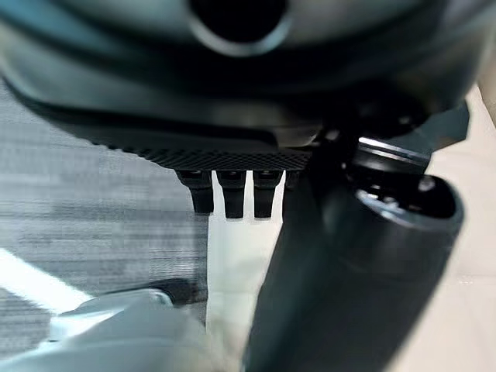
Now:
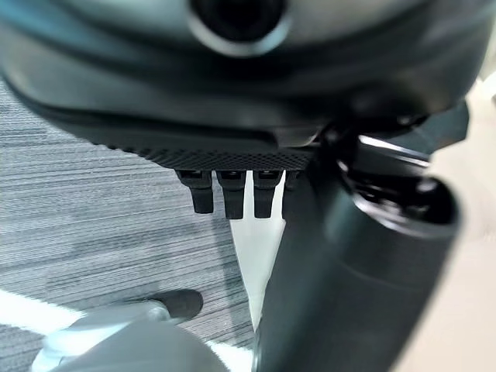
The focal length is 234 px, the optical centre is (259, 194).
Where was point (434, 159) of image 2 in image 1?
hidden
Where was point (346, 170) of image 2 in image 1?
on the gripper
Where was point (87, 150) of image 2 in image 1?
hidden
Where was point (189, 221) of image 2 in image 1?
[170, 208]
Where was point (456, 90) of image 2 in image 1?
on the gripper
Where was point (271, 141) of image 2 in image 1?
on the gripper
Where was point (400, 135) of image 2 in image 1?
on the gripper
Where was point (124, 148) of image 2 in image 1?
on the gripper
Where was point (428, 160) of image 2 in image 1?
on the gripper
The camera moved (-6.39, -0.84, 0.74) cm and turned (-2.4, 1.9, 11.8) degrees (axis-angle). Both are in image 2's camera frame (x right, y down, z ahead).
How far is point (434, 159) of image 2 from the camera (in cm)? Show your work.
Same point in image 1: hidden, so can't triangulate
Depth by eye: about 25.9 cm
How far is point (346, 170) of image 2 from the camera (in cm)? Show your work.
Same point in image 1: it moves with the camera, so can't triangulate
Depth by eye: about 6.5 cm
